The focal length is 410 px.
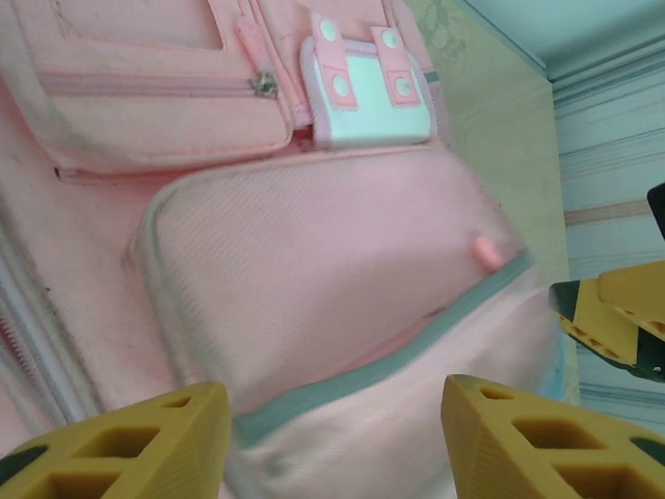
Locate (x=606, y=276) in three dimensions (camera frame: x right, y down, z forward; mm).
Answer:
(129, 12, 188)

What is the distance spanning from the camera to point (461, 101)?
490 mm

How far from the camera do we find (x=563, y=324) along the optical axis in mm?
248

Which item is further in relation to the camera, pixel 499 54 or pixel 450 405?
pixel 499 54

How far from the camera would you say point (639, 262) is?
63.5 centimetres

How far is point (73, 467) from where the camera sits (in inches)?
2.35

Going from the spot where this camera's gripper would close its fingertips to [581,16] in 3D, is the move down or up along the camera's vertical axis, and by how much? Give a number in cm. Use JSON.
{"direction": "up", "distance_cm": 40.7}

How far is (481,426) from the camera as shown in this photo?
0.071 m

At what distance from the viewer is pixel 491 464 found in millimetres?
67

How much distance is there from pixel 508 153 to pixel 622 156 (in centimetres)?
25.3

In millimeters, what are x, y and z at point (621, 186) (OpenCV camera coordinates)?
(478, -103, 657)

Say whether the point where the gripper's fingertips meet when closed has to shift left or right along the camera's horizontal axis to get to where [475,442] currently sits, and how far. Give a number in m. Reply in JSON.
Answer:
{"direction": "right", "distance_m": 0.025}

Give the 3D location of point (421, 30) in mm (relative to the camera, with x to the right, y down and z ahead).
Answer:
(102, -241, 446)

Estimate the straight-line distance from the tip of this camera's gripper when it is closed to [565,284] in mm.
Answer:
212

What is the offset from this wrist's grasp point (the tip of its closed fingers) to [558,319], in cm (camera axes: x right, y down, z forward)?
(13.9, 0.9, 15.6)

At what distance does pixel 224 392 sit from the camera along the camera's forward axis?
9.2 cm

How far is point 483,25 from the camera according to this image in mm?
551

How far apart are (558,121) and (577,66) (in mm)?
98

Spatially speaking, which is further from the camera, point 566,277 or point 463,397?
point 566,277

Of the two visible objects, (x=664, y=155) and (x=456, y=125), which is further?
(x=664, y=155)

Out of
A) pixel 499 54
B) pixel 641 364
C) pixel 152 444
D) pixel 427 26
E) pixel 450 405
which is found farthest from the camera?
pixel 499 54

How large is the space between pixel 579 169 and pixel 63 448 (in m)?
0.820

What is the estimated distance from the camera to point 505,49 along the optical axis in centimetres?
59.2

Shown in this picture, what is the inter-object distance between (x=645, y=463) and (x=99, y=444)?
0.085 metres

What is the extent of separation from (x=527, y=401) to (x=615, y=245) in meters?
0.726

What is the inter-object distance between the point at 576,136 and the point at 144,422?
2.716ft

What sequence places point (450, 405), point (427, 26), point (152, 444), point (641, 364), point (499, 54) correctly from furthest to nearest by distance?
point (499, 54), point (427, 26), point (641, 364), point (450, 405), point (152, 444)
